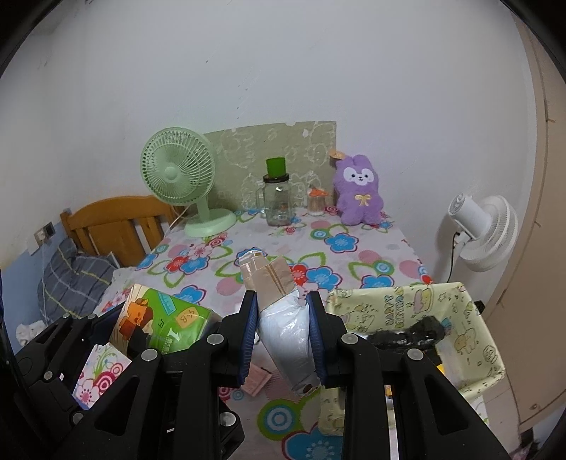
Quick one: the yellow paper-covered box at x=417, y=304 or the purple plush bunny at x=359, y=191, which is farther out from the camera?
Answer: The purple plush bunny
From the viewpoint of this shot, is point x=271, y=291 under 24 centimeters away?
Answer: Yes
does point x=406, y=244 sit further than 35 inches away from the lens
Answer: No
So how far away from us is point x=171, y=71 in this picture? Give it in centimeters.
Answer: 49.8 centimeters
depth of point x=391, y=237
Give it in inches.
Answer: 20.2 inches
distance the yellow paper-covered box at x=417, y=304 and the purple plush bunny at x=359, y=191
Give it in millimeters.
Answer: 393 millimeters
